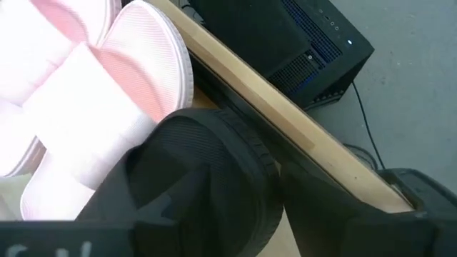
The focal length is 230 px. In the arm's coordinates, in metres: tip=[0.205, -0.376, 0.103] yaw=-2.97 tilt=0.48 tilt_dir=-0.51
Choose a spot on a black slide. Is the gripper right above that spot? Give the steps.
Black slide: at (207, 178)
Going straight down, the gripper lands at: (249, 169)
Gap right in the image ≈ -0.009 m
Gap up in the image ≈ 0.001 m
Image right, in the arm's axes = (cos(yaw), sin(yaw)) = (cos(-2.97), sin(-2.97)) = (-0.985, -0.171)
Image up, in the arm's axes = (-sin(yaw), cos(yaw)) = (0.171, -0.985)
Move = gap right * image right + gap up * image up = -0.009 * (-0.985, -0.171) + 0.001 * (0.171, -0.985) = (0.009, 0.001) m
Target = tip + move = (0.205, -0.376) + (0.009, 0.001) = (0.214, -0.375) m
Length of the move = sqrt(0.009^2 + 0.001^2) = 0.009 m
Lined up (within 0.02 m)? 0.009 < 0.02, so yes
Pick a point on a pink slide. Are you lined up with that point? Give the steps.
Pink slide: at (93, 107)
Going straight down, the gripper lands at: (249, 169)
Gap right in the image ≈ -0.116 m
Gap up in the image ≈ 0.030 m
Image right, in the arm's axes = (cos(yaw), sin(yaw)) = (cos(-2.97), sin(-2.97)) = (-0.985, -0.171)
Image up, in the arm's axes = (-sin(yaw), cos(yaw)) = (0.171, -0.985)
Move = gap right * image right + gap up * image up = -0.116 * (-0.985, -0.171) + 0.030 * (0.171, -0.985) = (0.119, -0.010) m
Target = tip + move = (0.205, -0.376) + (0.119, -0.010) = (0.324, -0.386) m
Length of the move = sqrt(0.119^2 + (-0.010)^2) = 0.119 m
Lined up (within 0.02 m)? 0.119 >= 0.02, so no
